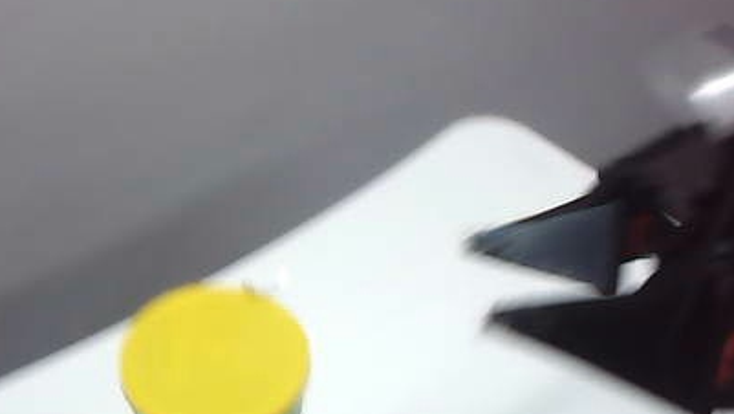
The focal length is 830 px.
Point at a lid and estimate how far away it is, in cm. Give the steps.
Position in the image: (215, 365)
Opposite edges: (121, 362), (308, 362)
Size in pixels = 308 − 121 = 187 px
Physical size ≈ 7.0 cm
Distance from the camera = focal length × physical size / size in pixels = 830 × 7.0 / 187 = 31.1 cm
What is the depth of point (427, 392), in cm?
56.0
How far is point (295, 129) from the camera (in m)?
1.079
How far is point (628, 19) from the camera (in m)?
1.431
